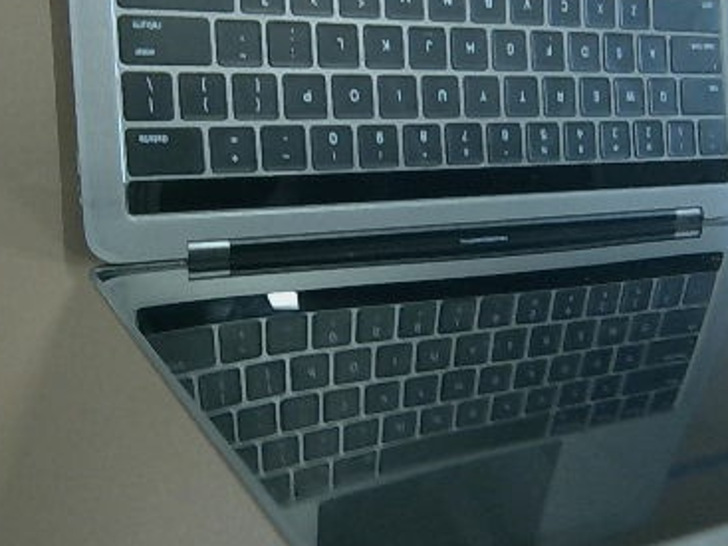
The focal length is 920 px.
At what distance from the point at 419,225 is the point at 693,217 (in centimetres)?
14.2

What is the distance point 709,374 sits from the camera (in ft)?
0.753

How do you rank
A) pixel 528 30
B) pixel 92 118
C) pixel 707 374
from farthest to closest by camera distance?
pixel 528 30, pixel 92 118, pixel 707 374

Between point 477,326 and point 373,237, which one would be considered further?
point 373,237

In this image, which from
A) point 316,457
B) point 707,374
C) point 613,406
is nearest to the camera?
point 316,457

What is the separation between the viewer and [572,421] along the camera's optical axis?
198mm

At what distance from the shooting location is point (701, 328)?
26.8 centimetres

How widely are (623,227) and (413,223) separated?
105 millimetres

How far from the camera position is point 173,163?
31.2 cm

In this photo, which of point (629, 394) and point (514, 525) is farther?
point (629, 394)

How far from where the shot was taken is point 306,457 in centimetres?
18.3

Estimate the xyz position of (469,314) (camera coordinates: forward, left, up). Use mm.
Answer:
(277, -31, -12)

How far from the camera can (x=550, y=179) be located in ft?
1.255

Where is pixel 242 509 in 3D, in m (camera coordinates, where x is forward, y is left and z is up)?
(0.338, 0.044, -0.086)

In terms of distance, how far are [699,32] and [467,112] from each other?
132mm

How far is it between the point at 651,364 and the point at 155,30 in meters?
0.191

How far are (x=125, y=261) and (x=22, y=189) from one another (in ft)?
0.132

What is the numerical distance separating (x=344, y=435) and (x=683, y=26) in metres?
0.301

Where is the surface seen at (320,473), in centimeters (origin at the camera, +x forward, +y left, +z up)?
(17.5, 0.8, -3.8)

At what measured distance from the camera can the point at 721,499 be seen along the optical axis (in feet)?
0.544

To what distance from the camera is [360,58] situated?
34.2 centimetres

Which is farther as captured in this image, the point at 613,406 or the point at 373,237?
the point at 373,237

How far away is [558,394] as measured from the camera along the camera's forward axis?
0.702 feet
